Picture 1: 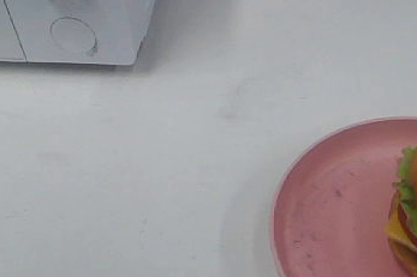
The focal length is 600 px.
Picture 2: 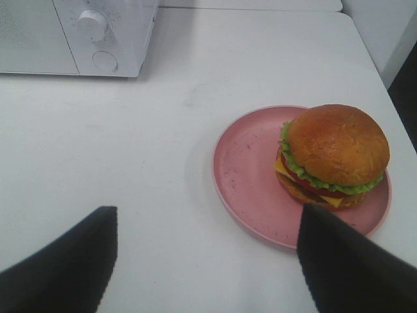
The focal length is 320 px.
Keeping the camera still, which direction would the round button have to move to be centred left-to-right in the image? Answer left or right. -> right
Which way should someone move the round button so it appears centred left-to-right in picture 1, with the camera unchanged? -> right
